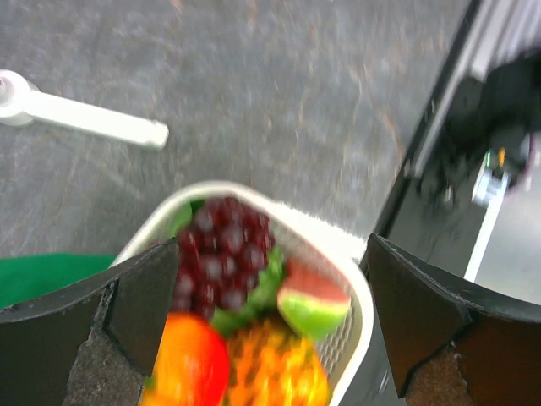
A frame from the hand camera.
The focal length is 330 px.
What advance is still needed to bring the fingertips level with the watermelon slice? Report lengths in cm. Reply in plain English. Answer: 2.1 centimetres or so.
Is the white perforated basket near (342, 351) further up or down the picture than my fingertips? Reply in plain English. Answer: The white perforated basket near (342, 351) is further down in the picture.
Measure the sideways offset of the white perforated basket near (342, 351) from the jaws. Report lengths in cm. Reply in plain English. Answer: I'd say 6.9 centimetres to the right.
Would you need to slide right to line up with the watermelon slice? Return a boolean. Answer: true
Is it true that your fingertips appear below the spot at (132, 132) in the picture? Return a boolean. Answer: True.
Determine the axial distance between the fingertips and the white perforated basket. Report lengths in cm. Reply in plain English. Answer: That'd be 1.6 centimetres.
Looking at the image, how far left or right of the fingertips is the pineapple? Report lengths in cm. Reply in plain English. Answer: Looks like 0.3 centimetres to the right.
